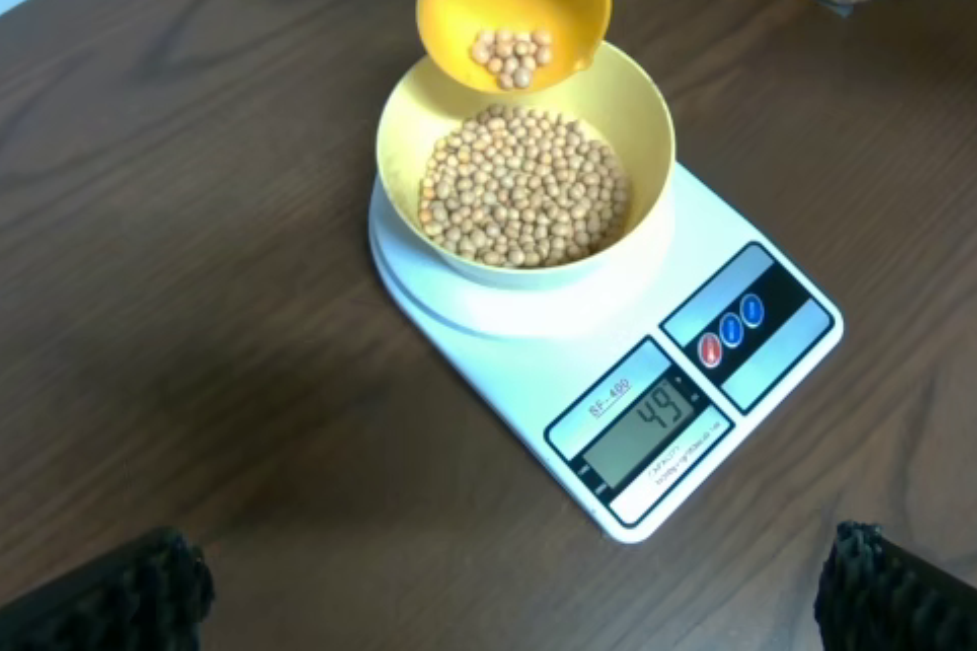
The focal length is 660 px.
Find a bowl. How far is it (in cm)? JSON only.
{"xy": [609, 96], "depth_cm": 29.3}
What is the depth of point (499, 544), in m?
0.284
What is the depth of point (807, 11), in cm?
39.8
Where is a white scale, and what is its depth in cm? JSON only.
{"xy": [631, 366], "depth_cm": 29.2}
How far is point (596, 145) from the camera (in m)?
0.306
